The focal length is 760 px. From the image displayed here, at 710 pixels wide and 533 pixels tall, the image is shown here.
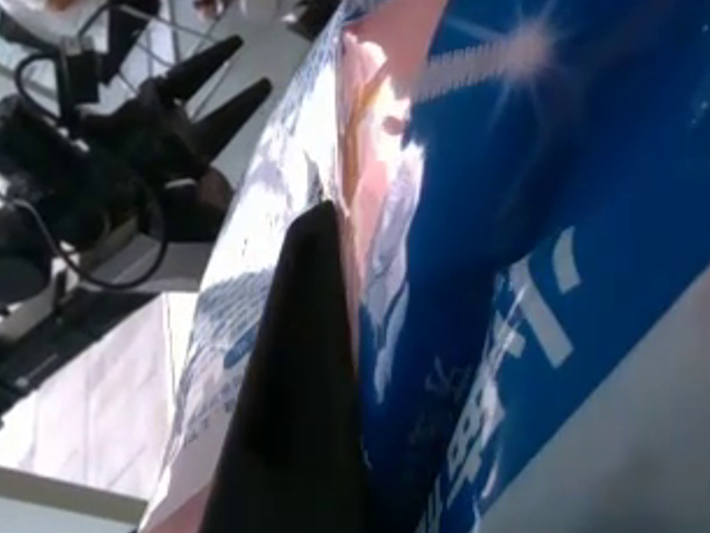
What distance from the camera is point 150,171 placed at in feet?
1.98

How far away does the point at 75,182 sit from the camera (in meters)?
0.60

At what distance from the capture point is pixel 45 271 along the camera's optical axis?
0.63m

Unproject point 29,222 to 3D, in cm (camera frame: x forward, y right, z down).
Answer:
(60.6, -26.7, -3.7)

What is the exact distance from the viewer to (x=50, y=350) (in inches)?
26.92

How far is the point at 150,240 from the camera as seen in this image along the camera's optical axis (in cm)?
61.6

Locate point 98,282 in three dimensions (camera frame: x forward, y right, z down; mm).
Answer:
(637, -219, 14)

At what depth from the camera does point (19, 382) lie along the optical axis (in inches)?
27.30

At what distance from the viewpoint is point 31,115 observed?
0.56 m

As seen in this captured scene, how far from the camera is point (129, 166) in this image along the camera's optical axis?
599mm

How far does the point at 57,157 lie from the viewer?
22.95 inches
